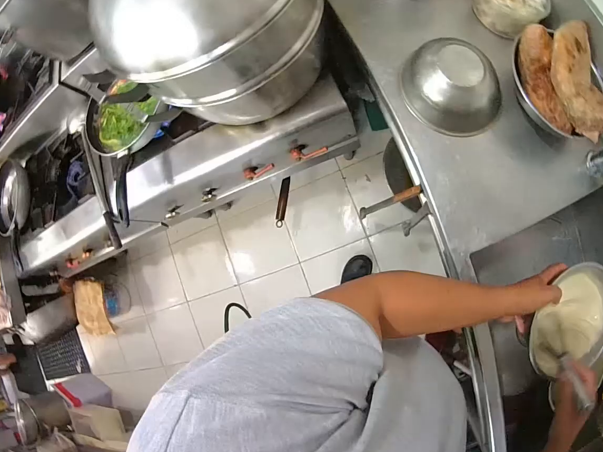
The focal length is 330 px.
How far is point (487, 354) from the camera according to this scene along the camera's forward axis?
0.41m

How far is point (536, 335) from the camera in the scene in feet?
1.21

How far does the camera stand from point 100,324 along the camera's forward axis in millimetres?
1267

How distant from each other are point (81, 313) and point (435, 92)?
1735mm

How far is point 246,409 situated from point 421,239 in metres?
1.18

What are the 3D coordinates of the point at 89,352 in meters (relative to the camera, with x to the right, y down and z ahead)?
(-1.306, 0.811, 1.596)

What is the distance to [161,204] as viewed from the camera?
0.92 meters

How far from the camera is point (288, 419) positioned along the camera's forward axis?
0.14 m

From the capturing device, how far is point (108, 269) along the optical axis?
1.55 meters

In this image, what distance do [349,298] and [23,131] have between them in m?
1.20

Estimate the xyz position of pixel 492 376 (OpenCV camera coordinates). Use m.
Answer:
(0.302, 0.235, 0.401)

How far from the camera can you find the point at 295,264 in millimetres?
1409

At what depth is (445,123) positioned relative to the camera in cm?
42.7

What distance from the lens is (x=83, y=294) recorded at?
4.455 ft

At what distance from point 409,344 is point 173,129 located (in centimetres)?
67.3

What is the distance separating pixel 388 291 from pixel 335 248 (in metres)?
1.03

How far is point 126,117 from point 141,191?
206 mm

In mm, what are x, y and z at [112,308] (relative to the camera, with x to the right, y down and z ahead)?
(-1035, 469, 1539)
